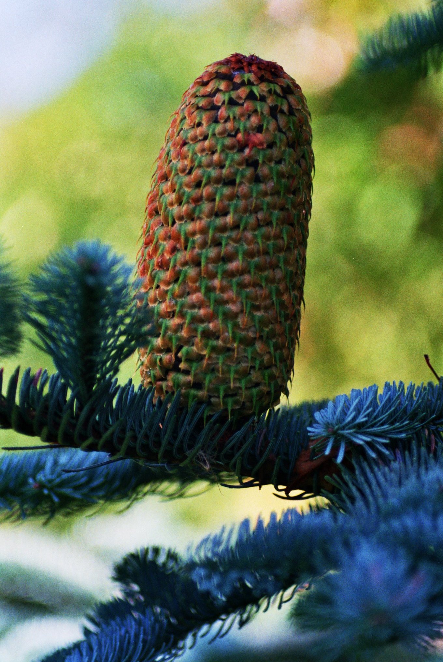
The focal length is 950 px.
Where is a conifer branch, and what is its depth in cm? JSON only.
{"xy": [87, 314], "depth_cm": 31.8}
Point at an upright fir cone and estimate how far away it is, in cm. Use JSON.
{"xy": [230, 238], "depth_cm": 39.4}
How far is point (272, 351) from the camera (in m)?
0.407
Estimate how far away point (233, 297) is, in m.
0.396
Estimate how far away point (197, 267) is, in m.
0.397
